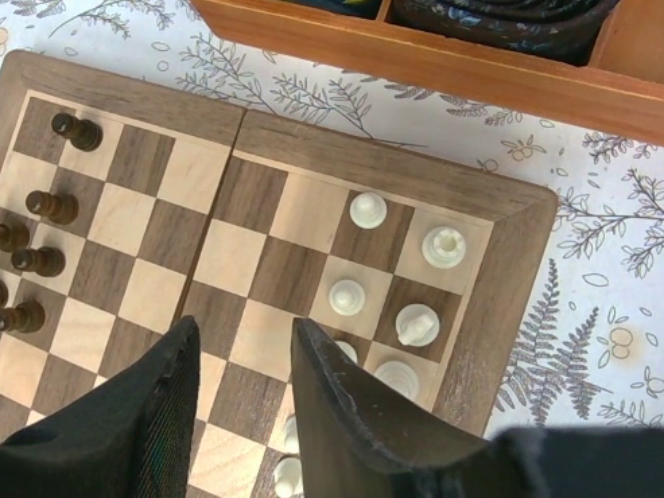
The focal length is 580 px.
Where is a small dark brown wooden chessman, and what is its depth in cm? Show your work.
Pixel: (78, 129)
Edge pixels: (52, 119), (100, 143)
Apparent size = sqrt((100 - 52)^2 + (143 - 119)^2) = 54 px
Actual size: about 2.7 cm
Depth = focal length * actual size / apparent size = 580 * 2.7 / 54 = 29.0 cm
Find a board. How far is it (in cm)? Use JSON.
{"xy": [213, 234], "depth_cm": 27.6}
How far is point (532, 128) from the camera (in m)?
0.267
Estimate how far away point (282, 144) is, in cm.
27.0
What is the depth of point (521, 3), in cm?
23.6
